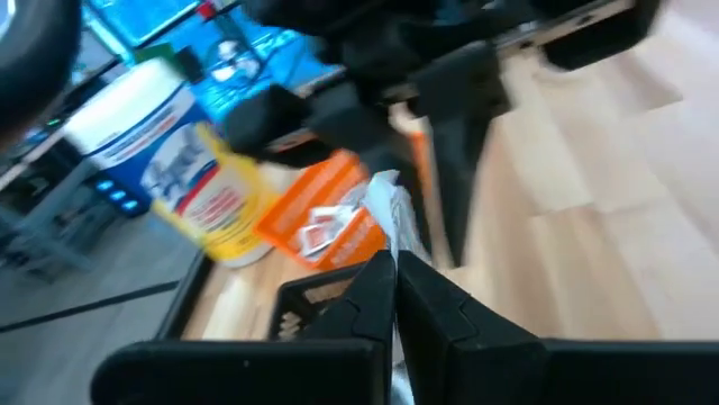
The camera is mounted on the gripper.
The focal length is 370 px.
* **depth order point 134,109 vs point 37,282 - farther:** point 37,282
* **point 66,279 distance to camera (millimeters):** 3094
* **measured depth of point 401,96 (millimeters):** 162
